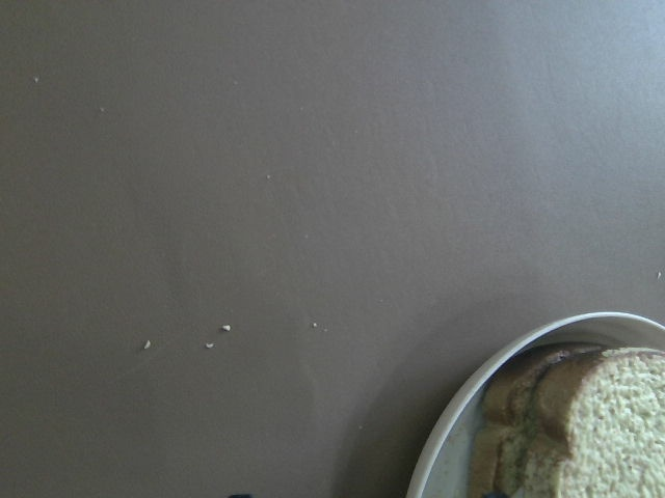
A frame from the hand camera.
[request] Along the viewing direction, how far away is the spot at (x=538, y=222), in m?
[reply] 0.236 m
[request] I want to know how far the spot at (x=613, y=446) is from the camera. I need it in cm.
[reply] 18.8 cm
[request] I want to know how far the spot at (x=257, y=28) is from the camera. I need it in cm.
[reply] 18.8 cm
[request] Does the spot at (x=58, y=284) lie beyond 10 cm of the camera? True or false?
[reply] true
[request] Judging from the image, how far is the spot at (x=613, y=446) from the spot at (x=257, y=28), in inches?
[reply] 8.4 in
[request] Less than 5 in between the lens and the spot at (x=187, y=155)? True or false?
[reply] false
